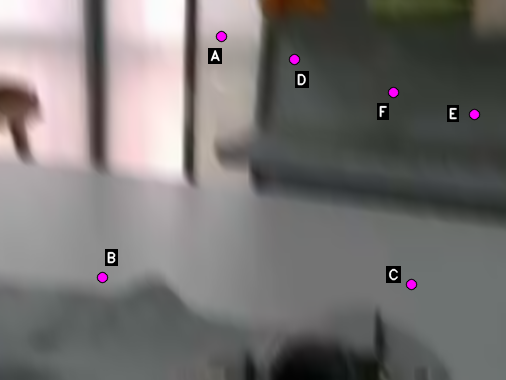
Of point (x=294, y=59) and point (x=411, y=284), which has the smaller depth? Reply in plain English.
point (x=411, y=284)

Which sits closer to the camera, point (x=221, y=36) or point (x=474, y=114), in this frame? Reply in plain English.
That's point (x=474, y=114).

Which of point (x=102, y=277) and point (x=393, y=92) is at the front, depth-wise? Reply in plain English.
point (x=102, y=277)

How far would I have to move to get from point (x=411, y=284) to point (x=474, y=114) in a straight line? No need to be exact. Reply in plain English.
approx 112 centimeters

